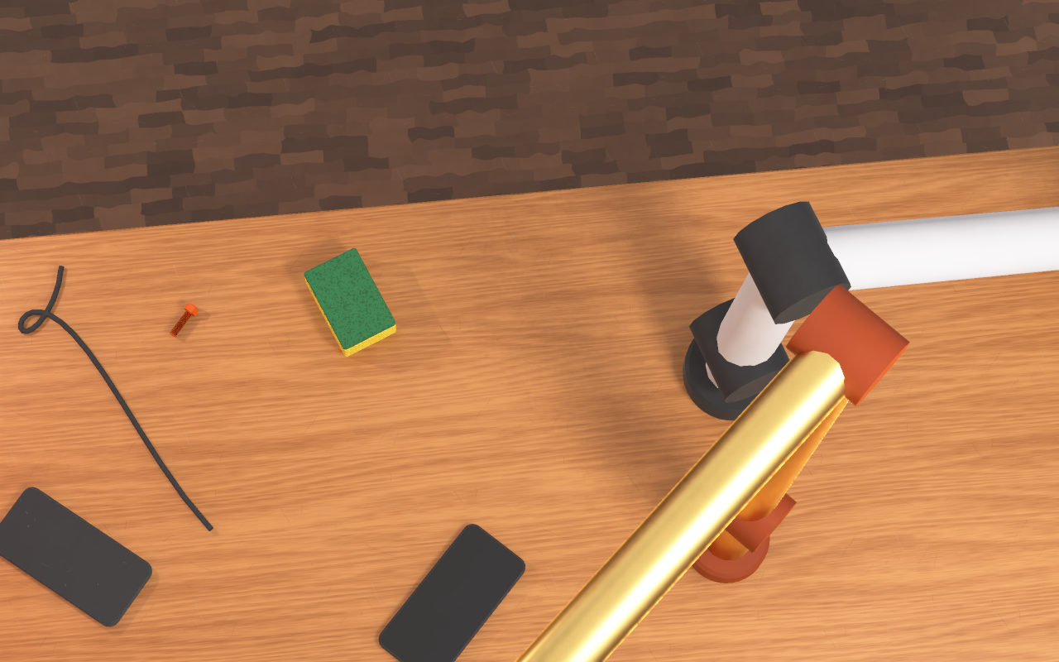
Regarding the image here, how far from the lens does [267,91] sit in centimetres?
344.7

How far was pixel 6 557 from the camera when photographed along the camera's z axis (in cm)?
239.1

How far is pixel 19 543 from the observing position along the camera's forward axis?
94.28 inches

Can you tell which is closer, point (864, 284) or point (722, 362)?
point (864, 284)

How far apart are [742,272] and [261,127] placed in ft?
3.73

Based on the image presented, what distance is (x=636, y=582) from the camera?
1769 millimetres

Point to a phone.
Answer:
[72,557]

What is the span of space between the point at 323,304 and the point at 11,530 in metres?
0.39

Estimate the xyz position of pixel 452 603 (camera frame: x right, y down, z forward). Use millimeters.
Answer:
(-77, 273, 2388)

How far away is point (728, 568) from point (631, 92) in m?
1.23

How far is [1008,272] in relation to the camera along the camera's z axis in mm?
2191

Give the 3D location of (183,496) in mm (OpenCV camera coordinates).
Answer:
(-350, 167, 2414)

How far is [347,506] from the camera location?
2421 millimetres

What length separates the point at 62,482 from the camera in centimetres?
242.1

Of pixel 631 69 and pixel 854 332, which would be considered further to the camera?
pixel 631 69

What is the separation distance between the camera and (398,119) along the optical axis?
3440 mm

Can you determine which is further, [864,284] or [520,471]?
[520,471]

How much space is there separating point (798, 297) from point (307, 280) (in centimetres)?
59.3
